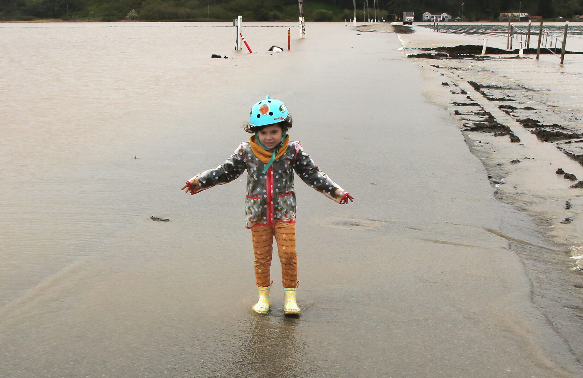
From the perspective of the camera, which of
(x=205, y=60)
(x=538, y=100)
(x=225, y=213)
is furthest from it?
(x=205, y=60)

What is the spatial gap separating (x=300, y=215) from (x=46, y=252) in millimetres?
2186

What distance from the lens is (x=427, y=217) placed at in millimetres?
6370

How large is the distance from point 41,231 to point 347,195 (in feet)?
8.96

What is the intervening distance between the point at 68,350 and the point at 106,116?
892 cm

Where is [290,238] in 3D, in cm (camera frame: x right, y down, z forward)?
(-1, 28, 416)

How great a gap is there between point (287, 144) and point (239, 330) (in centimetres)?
108

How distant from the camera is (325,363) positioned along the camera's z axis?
11.7 feet

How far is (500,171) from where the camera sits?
28.0 ft

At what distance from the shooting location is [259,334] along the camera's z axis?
393cm

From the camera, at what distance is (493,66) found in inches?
1112

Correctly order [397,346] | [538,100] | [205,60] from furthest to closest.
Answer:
[205,60] > [538,100] > [397,346]

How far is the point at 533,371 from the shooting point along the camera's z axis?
11.5ft

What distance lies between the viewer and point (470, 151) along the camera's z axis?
9.66 metres

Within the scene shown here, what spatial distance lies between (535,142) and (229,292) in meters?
7.36

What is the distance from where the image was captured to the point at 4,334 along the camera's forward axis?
382 cm

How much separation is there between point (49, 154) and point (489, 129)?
6.74 metres

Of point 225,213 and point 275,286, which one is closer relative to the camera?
point 275,286

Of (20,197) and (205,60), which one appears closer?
(20,197)

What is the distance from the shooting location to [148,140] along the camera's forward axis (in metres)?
9.85

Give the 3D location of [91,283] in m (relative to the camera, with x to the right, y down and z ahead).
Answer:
(-1.28, 0.60, 4.61)

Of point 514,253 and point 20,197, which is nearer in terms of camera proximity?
point 514,253

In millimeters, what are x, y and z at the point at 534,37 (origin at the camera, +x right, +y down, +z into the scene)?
(20581, -12856, 61499)
